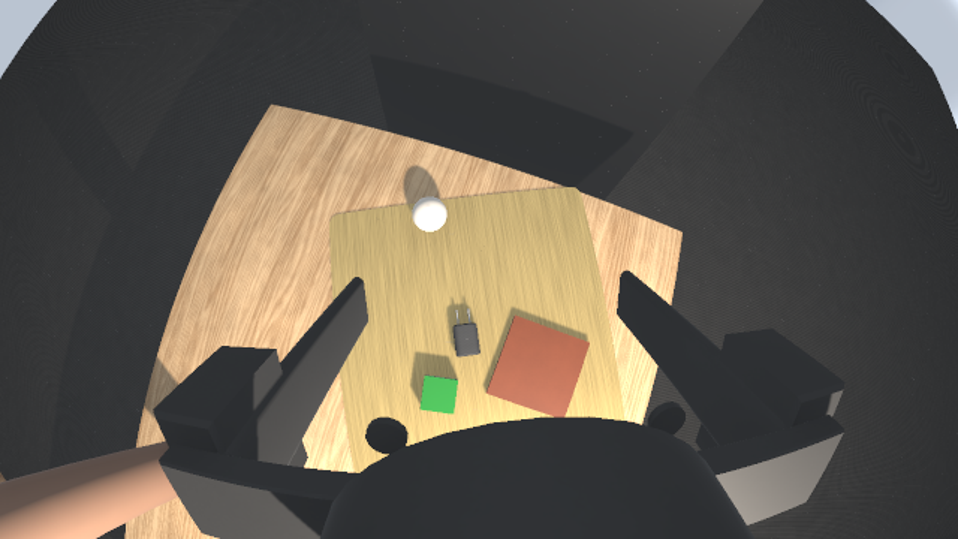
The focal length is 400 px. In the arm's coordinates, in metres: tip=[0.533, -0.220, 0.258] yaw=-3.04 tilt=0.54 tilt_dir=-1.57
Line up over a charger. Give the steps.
Charger: at (466, 339)
Where the gripper would land: (468, 343)
Error right in the picture ≈ -0.001 m
Error up in the picture ≈ 0.005 m
Picture right, in the arm's axes = (cos(yaw), sin(yaw)) = (cos(-3.04), sin(-3.04)) = (-0.995, -0.101)
Picture up, in the arm's axes = (-sin(yaw), cos(yaw)) = (0.101, -0.995)
Move = error right × picture right + error up × picture up = -0.001 × (-0.995, -0.101) + 0.005 × (0.101, -0.995) = (0.002, -0.005) m
Goal = tip + move = (0.533, -0.220) + (0.002, -0.005) = (0.535, -0.225) m
Distance to move = √(0.002² + (-0.005)²) = 0.005 m
Lined up already (within 0.02 m)? 0.005 < 0.02, so yes
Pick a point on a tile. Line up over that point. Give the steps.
Tile: at (538, 367)
Where the gripper would land: (468, 343)
Error right in the picture ≈ 0.076 m
Error up in the picture ≈ -0.029 m
Picture right, in the arm's axes = (cos(yaw), sin(yaw)) = (cos(-3.04), sin(-3.04)) = (-0.995, -0.101)
Picture up, in the arm's axes = (-sin(yaw), cos(yaw)) = (0.101, -0.995)
Move = error right × picture right + error up × picture up = 0.076 × (-0.995, -0.101) + (-0.029) × (0.101, -0.995) = (-0.079, 0.021) m
Goal = tip + move = (0.533, -0.220) + (-0.079, 0.021) = (0.454, -0.199) m
Distance to move = √((-0.079)² + 0.021²) = 0.082 m
Lined up already (within 0.02 m)? 0.082 ≥ 0.02, so no
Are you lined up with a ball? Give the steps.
Ball: at (428, 214)
Where the gripper would land: (468, 343)
Error right in the picture ≈ -0.040 m
Error up in the picture ≈ 0.139 m
Picture right, in the arm's axes = (cos(yaw), sin(yaw)) = (cos(-3.04), sin(-3.04)) = (-0.995, -0.101)
Picture up, in the arm's axes = (-sin(yaw), cos(yaw)) = (0.101, -0.995)
Move = error right × picture right + error up × picture up = -0.040 × (-0.995, -0.101) + 0.139 × (0.101, -0.995) = (0.054, -0.134) m
Goal = tip + move = (0.533, -0.220) + (0.054, -0.134) = (0.587, -0.354) m
Distance to move = √(0.054² + (-0.134)²) = 0.144 m
Lined up (within 0.02 m)? 0.144 ≥ 0.02, so no
